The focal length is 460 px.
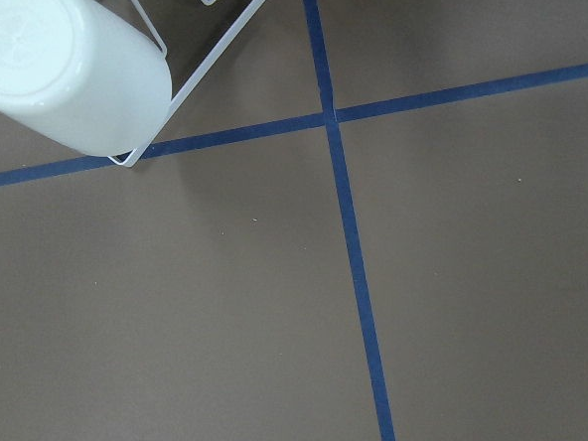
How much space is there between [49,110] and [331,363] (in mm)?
247

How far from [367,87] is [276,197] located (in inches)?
4.06

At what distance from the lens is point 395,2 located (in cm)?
33.4

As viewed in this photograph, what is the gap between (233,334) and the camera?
342 mm

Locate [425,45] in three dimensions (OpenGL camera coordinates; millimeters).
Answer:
(95, 127, -334)

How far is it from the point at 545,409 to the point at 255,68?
0.33 m

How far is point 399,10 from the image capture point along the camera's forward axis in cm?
33.4

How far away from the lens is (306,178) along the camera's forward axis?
338 mm

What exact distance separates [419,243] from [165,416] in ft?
0.75

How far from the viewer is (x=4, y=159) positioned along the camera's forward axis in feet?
1.14

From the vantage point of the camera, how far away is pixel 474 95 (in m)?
0.33

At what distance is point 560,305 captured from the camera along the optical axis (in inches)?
13.03

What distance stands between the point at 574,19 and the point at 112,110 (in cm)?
32.2

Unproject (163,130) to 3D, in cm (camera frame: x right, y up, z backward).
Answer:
(-9.7, 6.6, -34.3)

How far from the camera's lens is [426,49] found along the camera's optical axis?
333 millimetres

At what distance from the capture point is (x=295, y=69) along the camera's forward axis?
1.109ft

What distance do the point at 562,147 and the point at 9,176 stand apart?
408mm

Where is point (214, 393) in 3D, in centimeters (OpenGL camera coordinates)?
(-5.9, -12.9, -34.3)
